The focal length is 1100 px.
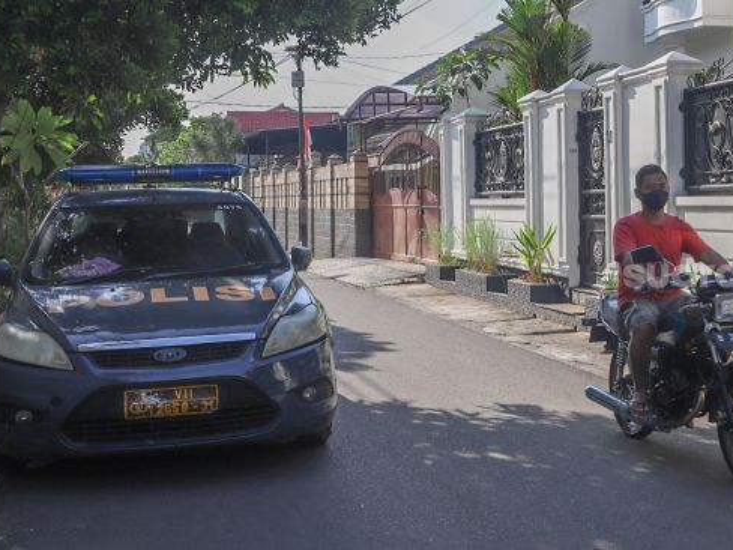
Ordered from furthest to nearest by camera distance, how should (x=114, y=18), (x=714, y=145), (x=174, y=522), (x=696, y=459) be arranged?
(x=714, y=145)
(x=114, y=18)
(x=696, y=459)
(x=174, y=522)

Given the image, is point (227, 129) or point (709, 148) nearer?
point (709, 148)

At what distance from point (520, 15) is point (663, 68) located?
6452 millimetres

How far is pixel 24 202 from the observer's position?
462 inches

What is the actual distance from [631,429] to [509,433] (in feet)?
2.54

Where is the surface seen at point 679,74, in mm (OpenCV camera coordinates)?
(3201, -2050, 11258)

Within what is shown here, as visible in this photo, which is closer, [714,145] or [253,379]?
[253,379]

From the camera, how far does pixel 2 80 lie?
26.1ft

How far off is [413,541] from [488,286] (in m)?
11.0

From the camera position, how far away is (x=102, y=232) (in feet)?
23.2

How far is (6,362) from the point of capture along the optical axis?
5.88m

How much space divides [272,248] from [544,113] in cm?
825

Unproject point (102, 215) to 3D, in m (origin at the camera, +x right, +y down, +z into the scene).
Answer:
(-1.71, -0.38, 7.17)

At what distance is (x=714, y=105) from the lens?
1070 centimetres

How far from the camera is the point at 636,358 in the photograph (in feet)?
20.3

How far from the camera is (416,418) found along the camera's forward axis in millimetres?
7623

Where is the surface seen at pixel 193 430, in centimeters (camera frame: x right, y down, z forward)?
(-91, 82, 580)

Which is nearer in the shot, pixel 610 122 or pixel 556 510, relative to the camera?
pixel 556 510

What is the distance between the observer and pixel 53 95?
35.4ft

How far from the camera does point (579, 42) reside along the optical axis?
17772 millimetres

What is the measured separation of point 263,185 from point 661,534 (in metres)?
36.5

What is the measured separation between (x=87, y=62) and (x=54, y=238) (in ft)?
5.17

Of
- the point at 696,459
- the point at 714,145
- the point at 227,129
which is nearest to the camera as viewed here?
the point at 696,459
